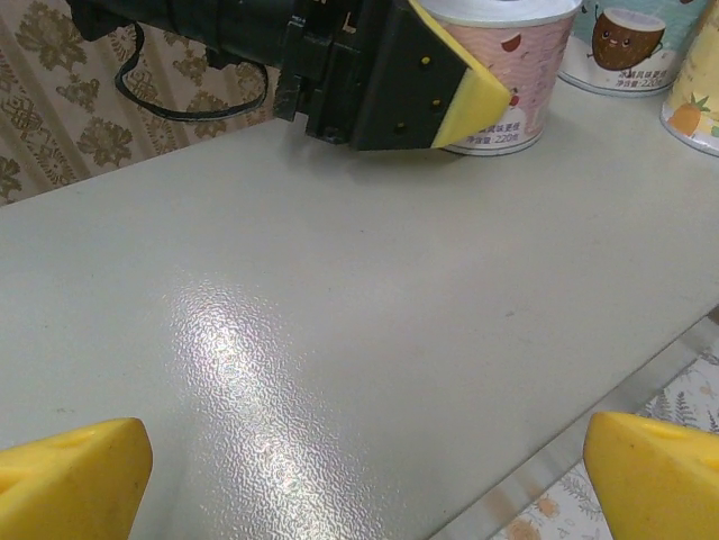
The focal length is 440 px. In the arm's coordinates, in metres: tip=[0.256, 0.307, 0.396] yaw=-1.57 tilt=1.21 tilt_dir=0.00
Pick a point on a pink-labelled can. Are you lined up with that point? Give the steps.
Pink-labelled can: at (518, 38)
Spot straight below the gripper: (369, 486)
Offset right in the picture: about 0.065 m
Offset up in the picture: about 0.151 m
Picture right, in the arm's axes = (cos(yaw), sin(yaw)) = (cos(-1.57), sin(-1.57)) = (0.001, -1.000)
Picture up, in the arm's axes = (-sin(yaw), cos(yaw)) = (1.000, 0.001)
Move = offset right * picture right + offset up * picture up = 0.065 * (0.001, -1.000) + 0.151 * (1.000, 0.001) = (0.151, -0.065) m
Goal = tip + move = (0.256, 0.307) + (0.151, -0.065) = (0.407, 0.242) m
Distance to move = sqrt(0.151^2 + (-0.065)^2) = 0.164 m
Lined up (within 0.02 m)? 0.164 >= 0.02, so no
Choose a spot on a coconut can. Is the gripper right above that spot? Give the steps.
Coconut can: at (627, 45)
Spot straight below the gripper: (369, 486)
Offset right in the picture: about 0.147 m
Offset up in the picture: about 0.213 m
Picture right, in the arm's axes = (cos(yaw), sin(yaw)) = (cos(-1.57), sin(-1.57)) = (0.001, -1.000)
Picture up, in the arm's axes = (-sin(yaw), cos(yaw)) = (1.000, 0.001)
Move = offset right * picture right + offset up * picture up = 0.147 * (0.001, -1.000) + 0.213 * (1.000, 0.001) = (0.213, -0.147) m
Goal = tip + move = (0.256, 0.307) + (0.213, -0.147) = (0.469, 0.160) m
Distance to move = sqrt(0.213^2 + (-0.147)^2) = 0.259 m
Lined up (within 0.02 m)? 0.259 >= 0.02, so no
